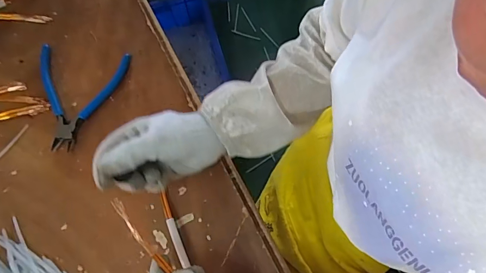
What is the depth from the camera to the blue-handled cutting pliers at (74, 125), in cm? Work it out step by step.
Edge pixels: (129, 54), (53, 150)
Actual size parallel to the image plane ≈ 15.7 cm
Apparent size = √((129 − 53)² + (150 − 54)²) = 122 px
Focal length ≈ 370 px
Depth = focal length × actual size ÷ apparent size = 370 × 15.7 ÷ 122 = 47.6 cm
